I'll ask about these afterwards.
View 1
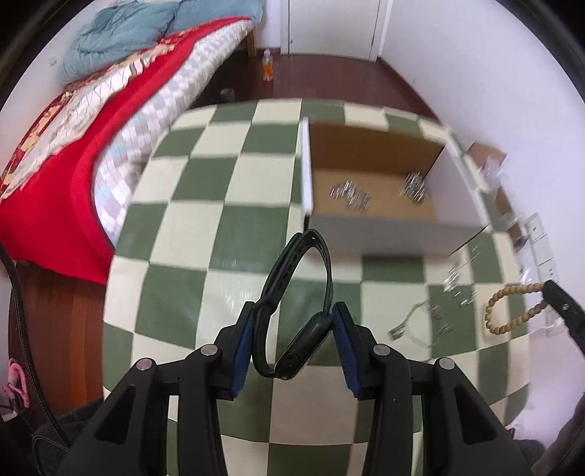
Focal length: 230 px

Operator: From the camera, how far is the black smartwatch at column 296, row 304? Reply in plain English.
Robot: In this image, the depth of the black smartwatch at column 296, row 304 is roughly 20 centimetres.
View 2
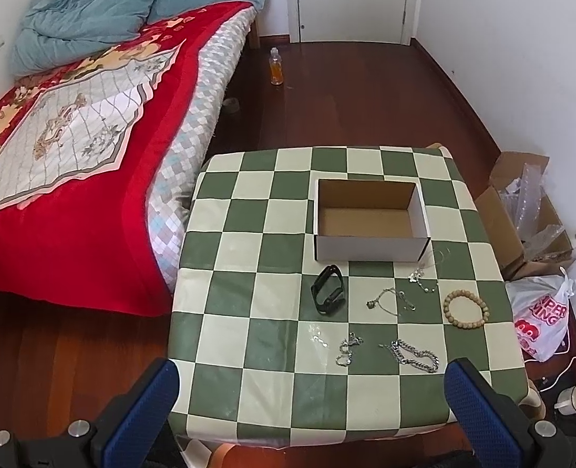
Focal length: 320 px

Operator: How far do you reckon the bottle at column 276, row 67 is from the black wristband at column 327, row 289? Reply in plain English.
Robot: Going straight from the bottle at column 276, row 67 to the black wristband at column 327, row 289 covers 157 centimetres.
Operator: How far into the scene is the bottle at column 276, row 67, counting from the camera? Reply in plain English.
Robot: Measured from the camera, the bottle at column 276, row 67 is 167 centimetres away.
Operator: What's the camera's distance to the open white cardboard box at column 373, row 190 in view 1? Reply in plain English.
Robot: The distance between the lens and the open white cardboard box at column 373, row 190 in view 1 is 25 centimetres.
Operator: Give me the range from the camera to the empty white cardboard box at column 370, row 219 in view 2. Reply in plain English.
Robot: The empty white cardboard box at column 370, row 219 in view 2 lies at roughly 57 centimetres from the camera.
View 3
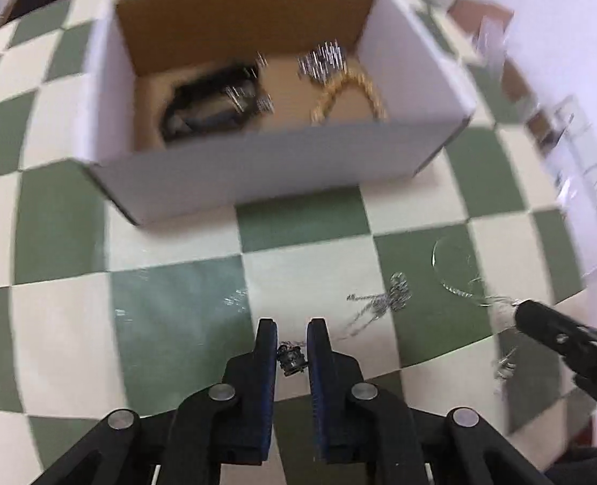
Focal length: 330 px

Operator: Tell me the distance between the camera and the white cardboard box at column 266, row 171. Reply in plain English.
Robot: The z-distance from the camera to the white cardboard box at column 266, row 171 is 15 centimetres.
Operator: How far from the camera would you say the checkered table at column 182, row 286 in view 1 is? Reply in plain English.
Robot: The range from the camera to the checkered table at column 182, row 286 in view 1 is 20 centimetres.
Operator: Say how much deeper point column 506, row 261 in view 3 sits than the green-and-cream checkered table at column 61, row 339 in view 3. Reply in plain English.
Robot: How much farther point column 506, row 261 in view 3 is than the green-and-cream checkered table at column 61, row 339 in view 3 from the camera: 6 centimetres.
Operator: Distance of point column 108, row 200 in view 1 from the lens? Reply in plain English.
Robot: From the lens, point column 108, row 200 in view 1 is about 25 centimetres away.
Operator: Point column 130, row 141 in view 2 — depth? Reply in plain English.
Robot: Relative to the camera, point column 130, row 141 in view 2 sits at a depth of 68 centimetres.
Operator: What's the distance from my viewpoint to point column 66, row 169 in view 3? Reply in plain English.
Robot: The camera is separated from point column 66, row 169 in view 3 by 17 centimetres.
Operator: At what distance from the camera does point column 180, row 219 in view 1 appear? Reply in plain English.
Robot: The depth of point column 180, row 219 in view 1 is 23 centimetres.
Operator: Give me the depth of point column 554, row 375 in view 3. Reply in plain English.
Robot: Seen from the camera, point column 554, row 375 in view 3 lies at a depth of 19 centimetres.
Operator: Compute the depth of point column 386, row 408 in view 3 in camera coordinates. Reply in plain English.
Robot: The picture puts point column 386, row 408 in view 3 at a depth of 7 centimetres.
